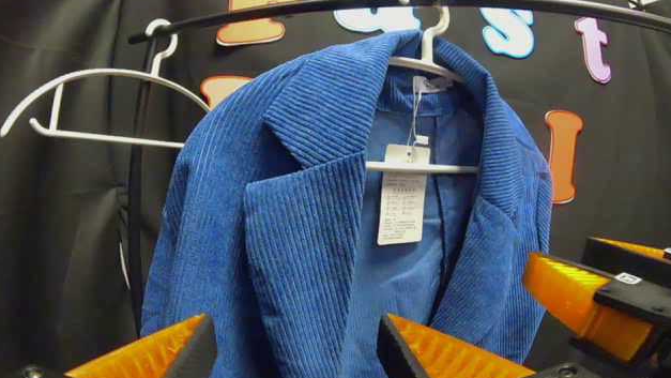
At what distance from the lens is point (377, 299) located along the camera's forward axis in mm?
297

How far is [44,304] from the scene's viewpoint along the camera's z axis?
0.523 meters

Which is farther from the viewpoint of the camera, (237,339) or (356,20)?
(356,20)

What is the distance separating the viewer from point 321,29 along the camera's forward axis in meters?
0.740

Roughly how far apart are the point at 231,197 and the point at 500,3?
293 millimetres

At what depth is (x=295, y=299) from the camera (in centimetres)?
19.4

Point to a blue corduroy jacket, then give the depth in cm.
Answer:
[303, 239], 19.6 cm

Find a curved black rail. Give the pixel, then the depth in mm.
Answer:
[559,3], 220 mm

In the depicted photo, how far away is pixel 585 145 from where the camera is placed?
826 millimetres

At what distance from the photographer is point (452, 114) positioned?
299mm

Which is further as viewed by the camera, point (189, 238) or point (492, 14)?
point (492, 14)

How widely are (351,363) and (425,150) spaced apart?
0.240 metres

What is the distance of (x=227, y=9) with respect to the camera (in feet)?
2.408

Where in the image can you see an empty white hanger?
[90, 105]

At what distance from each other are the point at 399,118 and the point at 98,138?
0.323 meters

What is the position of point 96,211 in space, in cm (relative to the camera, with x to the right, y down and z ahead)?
(-61.8, 8.3, 73.7)

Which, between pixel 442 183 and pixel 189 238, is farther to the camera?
pixel 442 183

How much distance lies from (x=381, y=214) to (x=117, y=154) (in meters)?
0.829

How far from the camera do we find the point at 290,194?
0.195m

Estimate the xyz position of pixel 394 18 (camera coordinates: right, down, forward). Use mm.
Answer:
(158, -474, 746)
